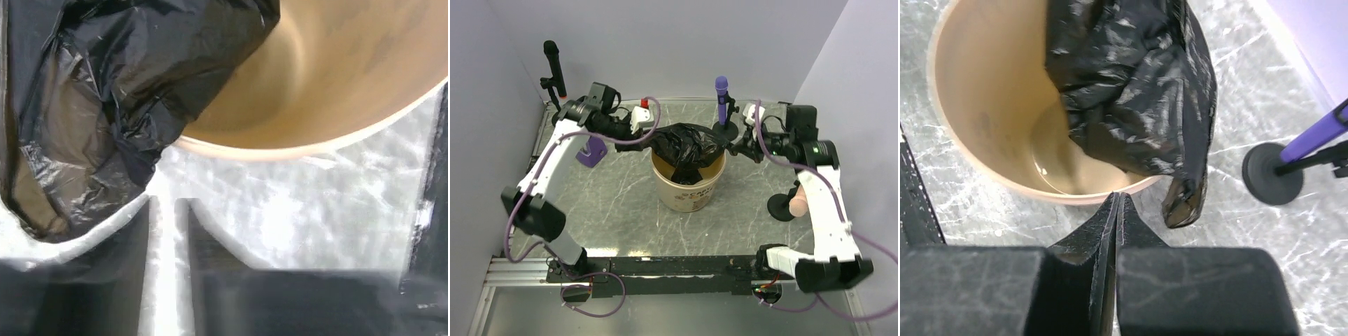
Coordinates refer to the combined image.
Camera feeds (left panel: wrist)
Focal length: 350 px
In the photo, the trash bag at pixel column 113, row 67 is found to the left of the gripper.
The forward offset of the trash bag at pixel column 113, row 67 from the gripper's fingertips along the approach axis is 0.04 meters.
